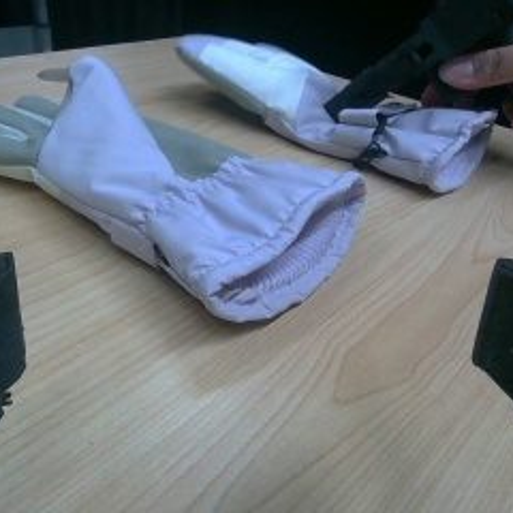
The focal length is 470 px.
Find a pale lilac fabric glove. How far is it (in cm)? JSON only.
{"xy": [420, 144], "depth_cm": 28.3}
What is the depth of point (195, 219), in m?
0.188
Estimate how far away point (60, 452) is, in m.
0.137
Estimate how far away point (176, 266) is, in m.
0.176
